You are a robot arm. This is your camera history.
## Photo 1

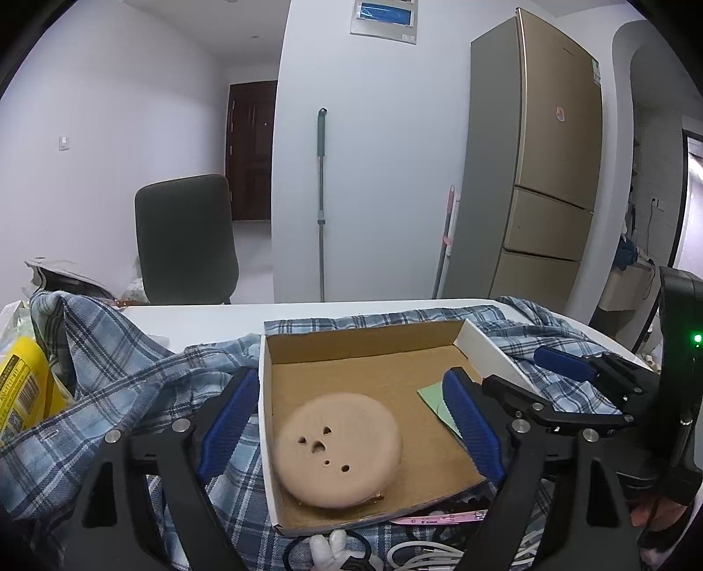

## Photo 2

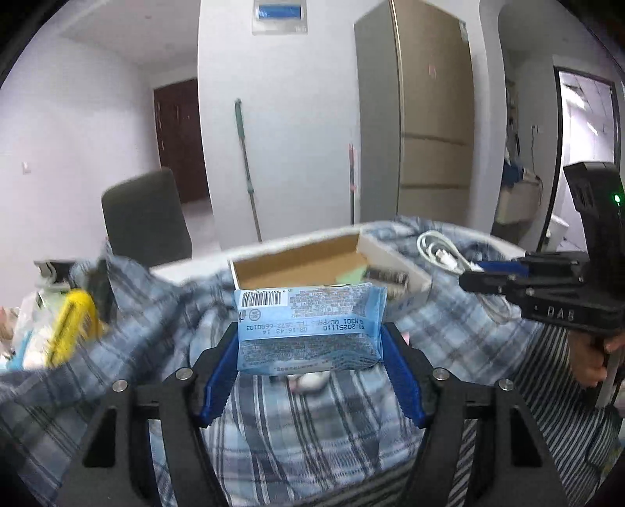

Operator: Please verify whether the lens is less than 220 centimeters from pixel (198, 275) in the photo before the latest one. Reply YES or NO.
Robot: YES
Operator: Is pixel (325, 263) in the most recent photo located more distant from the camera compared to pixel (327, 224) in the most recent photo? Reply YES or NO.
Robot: NO
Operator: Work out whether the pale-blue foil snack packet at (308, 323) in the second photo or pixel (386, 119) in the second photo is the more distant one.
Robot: Farther: pixel (386, 119) in the second photo
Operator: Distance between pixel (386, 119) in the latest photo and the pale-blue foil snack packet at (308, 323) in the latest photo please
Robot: I get 123.5 centimeters.
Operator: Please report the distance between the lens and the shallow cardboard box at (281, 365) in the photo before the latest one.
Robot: Close to 27.1 centimeters.
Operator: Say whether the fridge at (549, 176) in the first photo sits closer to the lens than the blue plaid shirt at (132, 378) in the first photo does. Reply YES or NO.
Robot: NO
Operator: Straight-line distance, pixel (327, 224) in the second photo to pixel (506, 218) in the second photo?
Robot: Looks like 147.8 centimeters.
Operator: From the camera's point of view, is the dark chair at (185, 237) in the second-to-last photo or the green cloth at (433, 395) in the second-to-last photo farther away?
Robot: Farther: the dark chair
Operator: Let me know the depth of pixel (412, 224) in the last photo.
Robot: Its depth is about 56.6 centimeters.
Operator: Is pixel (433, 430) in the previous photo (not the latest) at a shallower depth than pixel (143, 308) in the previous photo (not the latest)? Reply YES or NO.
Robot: YES
